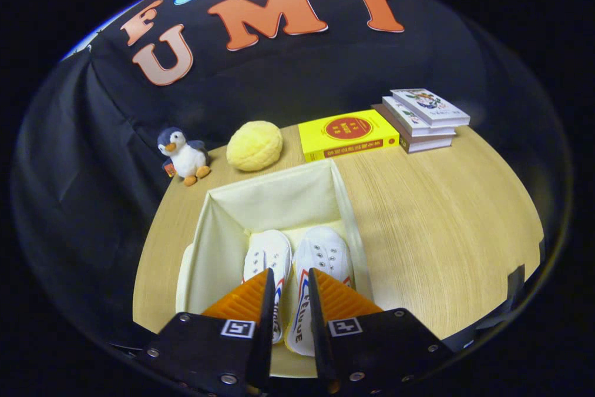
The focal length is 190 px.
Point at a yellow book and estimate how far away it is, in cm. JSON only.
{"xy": [354, 132], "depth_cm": 47.8}
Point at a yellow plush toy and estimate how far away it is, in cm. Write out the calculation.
Location: (255, 145)
Edges: (227, 145), (282, 145)
Span in pixels = 282 − 227 = 55 px
True span ≈ 14.6 cm
Depth = focal length × true span ÷ span in pixels = 190 × 14.6 ÷ 55 = 50.4 cm
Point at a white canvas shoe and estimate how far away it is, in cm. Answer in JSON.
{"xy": [315, 245], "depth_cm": 28.8}
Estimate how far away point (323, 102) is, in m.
0.671
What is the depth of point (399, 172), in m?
0.387
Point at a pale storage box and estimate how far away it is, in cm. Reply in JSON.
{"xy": [294, 199], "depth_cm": 29.3}
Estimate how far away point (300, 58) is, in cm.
52.2
